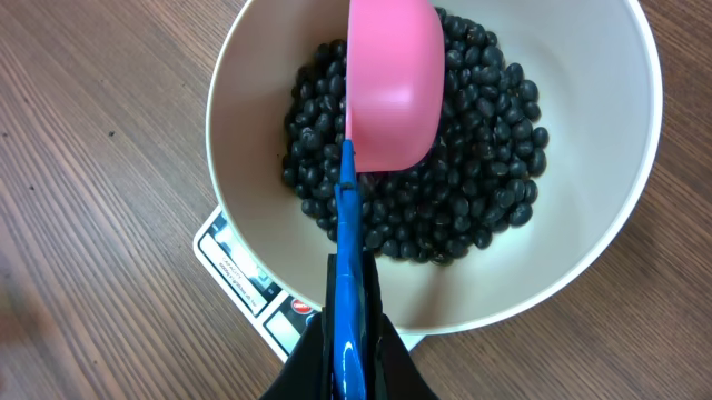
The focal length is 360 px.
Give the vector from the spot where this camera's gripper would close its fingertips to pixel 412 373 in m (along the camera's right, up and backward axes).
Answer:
(0.011, 0.004, 0.032)

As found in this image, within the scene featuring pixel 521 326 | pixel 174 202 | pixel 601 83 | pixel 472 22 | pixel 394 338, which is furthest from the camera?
pixel 174 202

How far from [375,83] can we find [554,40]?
91 mm

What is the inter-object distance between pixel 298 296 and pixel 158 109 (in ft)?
0.751

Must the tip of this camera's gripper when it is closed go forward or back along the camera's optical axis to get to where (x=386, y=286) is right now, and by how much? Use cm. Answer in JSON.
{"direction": "forward", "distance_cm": 6.7}

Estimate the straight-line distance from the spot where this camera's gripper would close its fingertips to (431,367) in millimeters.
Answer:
152

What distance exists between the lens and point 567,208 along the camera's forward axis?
0.147 meters

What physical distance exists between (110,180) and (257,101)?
194 mm

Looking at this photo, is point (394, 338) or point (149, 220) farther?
point (149, 220)

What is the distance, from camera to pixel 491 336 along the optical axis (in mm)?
214

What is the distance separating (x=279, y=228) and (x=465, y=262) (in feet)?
0.296

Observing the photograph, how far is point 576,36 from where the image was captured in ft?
0.466

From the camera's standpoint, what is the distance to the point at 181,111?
0.923 feet

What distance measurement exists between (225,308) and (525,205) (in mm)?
209

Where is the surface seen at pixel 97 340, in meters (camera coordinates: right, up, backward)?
(-0.203, -0.113, -0.284)

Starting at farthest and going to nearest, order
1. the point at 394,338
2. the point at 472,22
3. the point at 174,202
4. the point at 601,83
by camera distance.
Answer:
1. the point at 174,202
2. the point at 472,22
3. the point at 601,83
4. the point at 394,338

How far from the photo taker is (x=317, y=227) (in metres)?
0.186

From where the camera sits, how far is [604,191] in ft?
0.419

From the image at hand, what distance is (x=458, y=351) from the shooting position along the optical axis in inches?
8.59

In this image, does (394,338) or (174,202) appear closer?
(394,338)

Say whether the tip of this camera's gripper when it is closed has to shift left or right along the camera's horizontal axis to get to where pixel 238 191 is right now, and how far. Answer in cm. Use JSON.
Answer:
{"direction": "left", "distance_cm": 5.0}

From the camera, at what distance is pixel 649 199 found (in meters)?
0.201

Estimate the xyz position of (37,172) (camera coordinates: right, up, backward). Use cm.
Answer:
(-27.7, 2.3, -31.4)

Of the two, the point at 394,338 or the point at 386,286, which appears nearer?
the point at 394,338

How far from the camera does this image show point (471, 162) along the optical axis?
6.91 inches

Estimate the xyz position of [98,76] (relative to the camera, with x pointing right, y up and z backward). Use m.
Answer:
(-0.217, 0.105, -0.305)

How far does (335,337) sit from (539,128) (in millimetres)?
149
